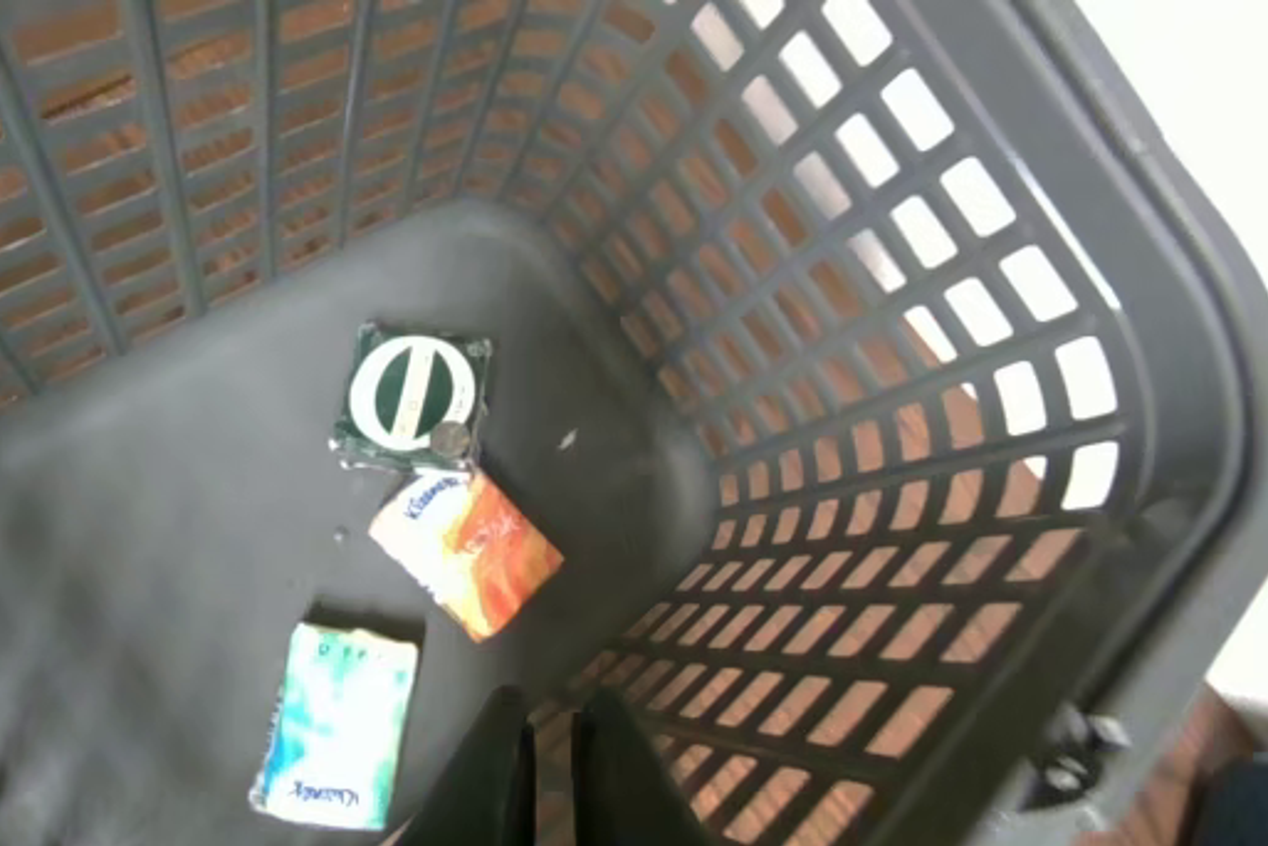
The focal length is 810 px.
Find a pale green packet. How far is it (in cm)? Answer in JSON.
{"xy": [325, 780], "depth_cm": 31.1}
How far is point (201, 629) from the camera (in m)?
0.336
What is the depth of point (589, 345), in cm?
43.2
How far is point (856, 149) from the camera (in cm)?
28.4
